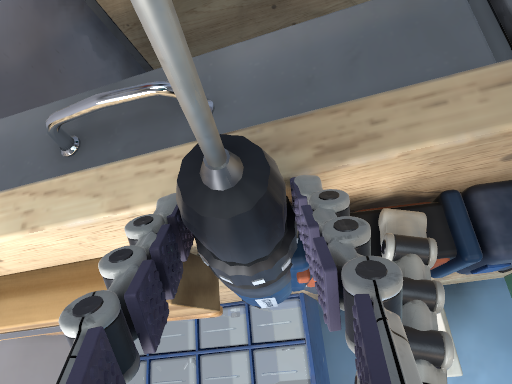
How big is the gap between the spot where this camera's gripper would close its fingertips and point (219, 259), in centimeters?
1.9

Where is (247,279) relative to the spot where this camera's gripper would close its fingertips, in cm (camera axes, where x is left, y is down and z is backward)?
(-0.3, 2.5, -1.3)

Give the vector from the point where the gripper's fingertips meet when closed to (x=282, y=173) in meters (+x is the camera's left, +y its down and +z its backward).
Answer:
(-0.020, -0.024, -0.034)

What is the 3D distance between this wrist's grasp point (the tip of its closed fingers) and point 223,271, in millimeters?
23

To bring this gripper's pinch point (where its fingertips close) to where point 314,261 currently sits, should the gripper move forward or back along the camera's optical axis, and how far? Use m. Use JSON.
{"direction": "back", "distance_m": 0.037}

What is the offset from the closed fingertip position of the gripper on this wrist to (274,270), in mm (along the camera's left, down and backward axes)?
(-15, 21, -12)

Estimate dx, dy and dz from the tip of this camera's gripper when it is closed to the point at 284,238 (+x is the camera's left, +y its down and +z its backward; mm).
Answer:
(-19, 6, -7)

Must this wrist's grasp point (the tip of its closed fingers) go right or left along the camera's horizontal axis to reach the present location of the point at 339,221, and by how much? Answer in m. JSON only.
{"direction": "right", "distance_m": 0.033}

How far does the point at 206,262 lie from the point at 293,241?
0.143 feet

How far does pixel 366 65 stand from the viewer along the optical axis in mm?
256

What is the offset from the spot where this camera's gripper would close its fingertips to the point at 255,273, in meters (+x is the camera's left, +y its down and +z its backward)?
(-0.006, 0.021, -0.005)

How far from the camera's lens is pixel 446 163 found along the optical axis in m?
0.182

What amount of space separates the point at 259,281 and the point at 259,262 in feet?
0.051

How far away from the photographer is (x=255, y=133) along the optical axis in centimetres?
19.6

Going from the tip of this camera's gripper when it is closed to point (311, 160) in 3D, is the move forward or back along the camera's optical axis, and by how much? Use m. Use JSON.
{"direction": "forward", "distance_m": 0.032}

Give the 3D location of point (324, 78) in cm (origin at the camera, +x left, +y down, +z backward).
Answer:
(-5.0, -8.4, -26.3)

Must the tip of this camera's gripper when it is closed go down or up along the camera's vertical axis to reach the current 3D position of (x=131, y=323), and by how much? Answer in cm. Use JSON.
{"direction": "down", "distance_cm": 2.6}

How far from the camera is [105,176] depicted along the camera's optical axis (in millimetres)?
218

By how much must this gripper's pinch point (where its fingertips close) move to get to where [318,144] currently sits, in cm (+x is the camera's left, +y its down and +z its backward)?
(-3.8, -3.8, -3.4)

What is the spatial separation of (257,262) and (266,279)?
0.072 ft
